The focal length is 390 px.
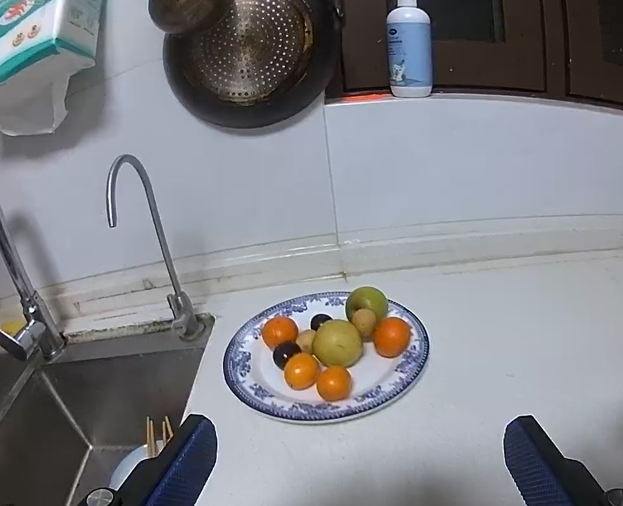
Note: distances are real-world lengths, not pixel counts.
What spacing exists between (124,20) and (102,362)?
485 mm

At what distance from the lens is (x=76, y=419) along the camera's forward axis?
21.36 inches

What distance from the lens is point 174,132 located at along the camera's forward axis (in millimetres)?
501

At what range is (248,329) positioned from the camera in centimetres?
45.3

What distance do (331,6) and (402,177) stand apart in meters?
0.255

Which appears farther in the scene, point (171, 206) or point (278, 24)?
point (171, 206)

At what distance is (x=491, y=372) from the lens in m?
0.339

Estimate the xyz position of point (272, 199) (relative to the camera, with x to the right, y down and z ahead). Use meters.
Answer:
(-0.055, -0.075, 0.542)

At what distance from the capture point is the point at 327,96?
21.32 inches

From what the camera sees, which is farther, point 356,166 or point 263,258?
point 263,258

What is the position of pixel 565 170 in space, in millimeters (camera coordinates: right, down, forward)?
(391, -147, 511)

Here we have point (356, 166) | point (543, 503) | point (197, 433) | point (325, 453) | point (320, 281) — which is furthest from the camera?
point (320, 281)

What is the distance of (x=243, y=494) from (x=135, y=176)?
1.473ft

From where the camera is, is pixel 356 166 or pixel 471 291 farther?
pixel 356 166

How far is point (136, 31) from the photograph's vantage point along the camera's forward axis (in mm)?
437

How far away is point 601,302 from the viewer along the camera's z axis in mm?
409

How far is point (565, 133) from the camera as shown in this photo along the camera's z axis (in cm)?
48.7

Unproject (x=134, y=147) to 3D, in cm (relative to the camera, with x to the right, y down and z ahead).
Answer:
(-25.4, -15.7, 50.6)

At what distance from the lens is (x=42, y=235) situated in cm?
55.4

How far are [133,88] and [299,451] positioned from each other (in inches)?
19.57

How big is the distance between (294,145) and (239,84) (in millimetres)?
116

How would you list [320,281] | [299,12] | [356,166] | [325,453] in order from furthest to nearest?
[320,281], [356,166], [299,12], [325,453]

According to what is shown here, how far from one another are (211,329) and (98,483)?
34.7 centimetres
